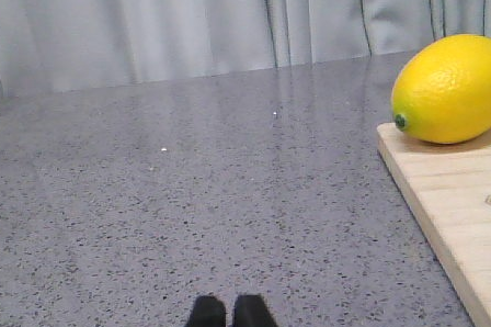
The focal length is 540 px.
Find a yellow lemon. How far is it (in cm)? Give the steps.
Pixel: (456, 87)
Opposite edges: (454, 35), (454, 142)
Size in the image = 142 - 35 = 107 px
Real size ≈ 6.9 cm
Depth = focal length · real size / size in the image = 540 · 6.9 / 107 = 34.8 cm
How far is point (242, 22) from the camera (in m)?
0.695
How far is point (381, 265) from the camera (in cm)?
27.7
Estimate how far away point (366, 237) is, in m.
0.303
